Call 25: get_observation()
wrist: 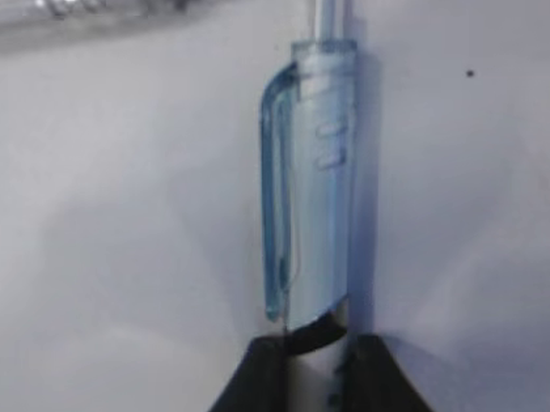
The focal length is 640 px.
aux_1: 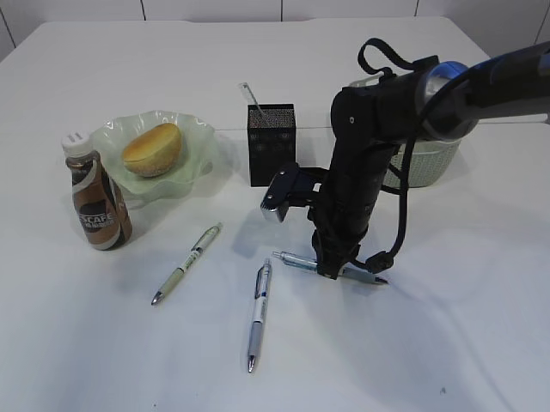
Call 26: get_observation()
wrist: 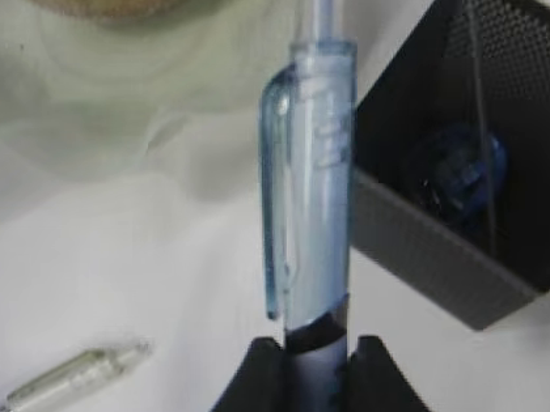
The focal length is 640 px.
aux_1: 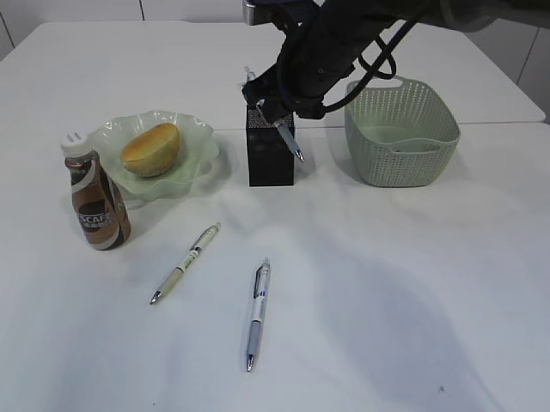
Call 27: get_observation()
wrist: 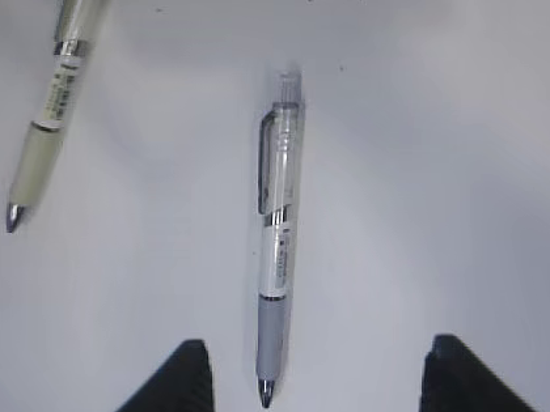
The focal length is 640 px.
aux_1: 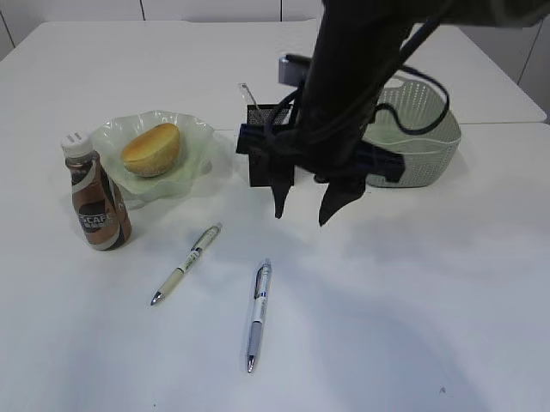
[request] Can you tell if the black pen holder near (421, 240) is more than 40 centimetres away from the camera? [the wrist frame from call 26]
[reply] No.
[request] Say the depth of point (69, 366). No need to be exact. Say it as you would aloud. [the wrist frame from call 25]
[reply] Twelve centimetres.
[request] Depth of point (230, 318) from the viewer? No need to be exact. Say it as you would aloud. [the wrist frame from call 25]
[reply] Twelve centimetres.
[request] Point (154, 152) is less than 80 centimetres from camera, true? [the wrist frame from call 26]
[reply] Yes.
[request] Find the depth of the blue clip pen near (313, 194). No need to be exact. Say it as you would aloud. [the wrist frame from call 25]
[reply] Ten centimetres.
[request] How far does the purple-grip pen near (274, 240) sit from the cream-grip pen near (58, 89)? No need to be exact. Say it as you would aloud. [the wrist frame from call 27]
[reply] Twelve centimetres.
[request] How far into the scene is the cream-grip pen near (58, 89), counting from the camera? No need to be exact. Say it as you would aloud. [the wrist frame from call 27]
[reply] Twenty-nine centimetres.
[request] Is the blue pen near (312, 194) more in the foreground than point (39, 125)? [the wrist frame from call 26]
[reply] Yes.
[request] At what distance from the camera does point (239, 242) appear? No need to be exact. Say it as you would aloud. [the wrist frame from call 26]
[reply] Twenty-nine centimetres.
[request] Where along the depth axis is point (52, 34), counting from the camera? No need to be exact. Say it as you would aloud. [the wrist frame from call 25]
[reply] Eleven centimetres.
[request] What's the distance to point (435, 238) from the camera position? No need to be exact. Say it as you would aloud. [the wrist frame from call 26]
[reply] Nineteen centimetres.
